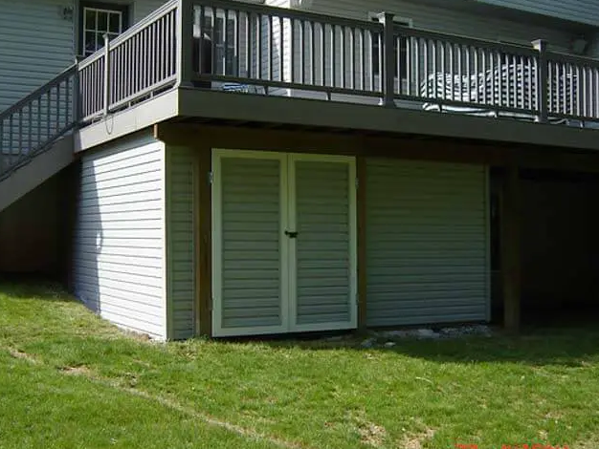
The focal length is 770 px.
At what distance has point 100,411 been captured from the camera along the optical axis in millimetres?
5553

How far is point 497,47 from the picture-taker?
382 inches

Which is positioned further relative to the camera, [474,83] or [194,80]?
[474,83]

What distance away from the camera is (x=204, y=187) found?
850 cm

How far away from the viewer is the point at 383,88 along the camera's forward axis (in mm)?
8919

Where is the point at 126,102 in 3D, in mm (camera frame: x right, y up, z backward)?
(-2024, 1430, -8955)

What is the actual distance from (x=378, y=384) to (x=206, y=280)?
98.2 inches

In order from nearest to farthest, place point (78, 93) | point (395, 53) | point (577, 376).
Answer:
point (577, 376)
point (395, 53)
point (78, 93)

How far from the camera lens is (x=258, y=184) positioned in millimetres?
8933

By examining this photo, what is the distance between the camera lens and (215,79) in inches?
302

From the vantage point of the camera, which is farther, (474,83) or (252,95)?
(474,83)

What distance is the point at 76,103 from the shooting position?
35.0 ft

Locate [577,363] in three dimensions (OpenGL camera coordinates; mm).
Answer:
(2940, -1473, -8234)

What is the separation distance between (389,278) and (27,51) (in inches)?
272

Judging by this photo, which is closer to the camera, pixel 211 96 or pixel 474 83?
pixel 211 96

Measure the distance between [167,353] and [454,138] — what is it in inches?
175

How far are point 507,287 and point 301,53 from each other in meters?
4.54

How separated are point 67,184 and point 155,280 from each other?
392 cm

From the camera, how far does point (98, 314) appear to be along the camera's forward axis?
974 centimetres

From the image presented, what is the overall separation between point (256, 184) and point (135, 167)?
57.7 inches

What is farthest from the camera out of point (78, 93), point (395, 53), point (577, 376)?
point (78, 93)

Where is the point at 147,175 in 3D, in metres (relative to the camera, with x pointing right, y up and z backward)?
(-1.72, 0.56, -8.70)

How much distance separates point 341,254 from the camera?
9403 millimetres
